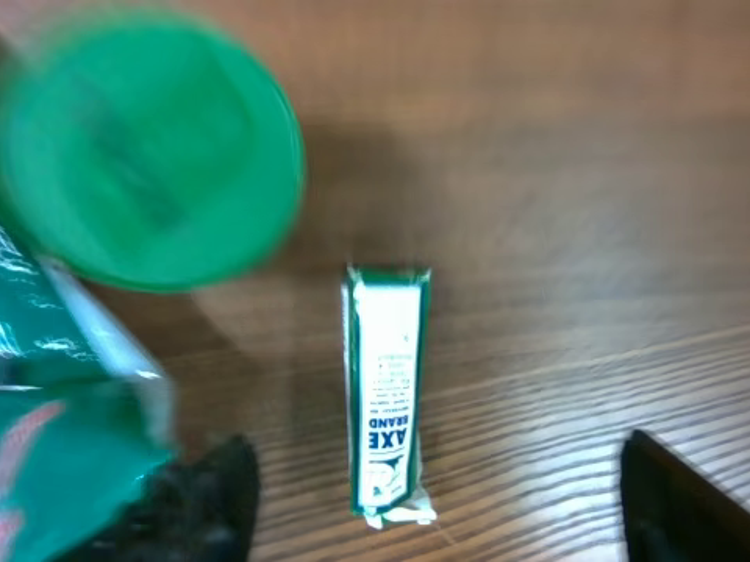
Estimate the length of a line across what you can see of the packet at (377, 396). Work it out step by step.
Physical span ~ 2.8 cm
Edges: (347, 397), (418, 396)
Apparent span = sqrt((418 - 347)**2 + (397 - 396)**2) = 71 px
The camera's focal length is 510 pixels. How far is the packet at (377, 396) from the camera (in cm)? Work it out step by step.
Distance = focal length * physical span / apparent span = 510 * 2.8 / 71 = 20.1 cm
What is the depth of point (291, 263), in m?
0.21
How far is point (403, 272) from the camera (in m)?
0.23
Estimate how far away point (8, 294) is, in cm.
16.7
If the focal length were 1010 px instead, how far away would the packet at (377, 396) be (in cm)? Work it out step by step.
Distance = focal length * physical span / apparent span = 1010 * 2.8 / 71 = 39.8 cm
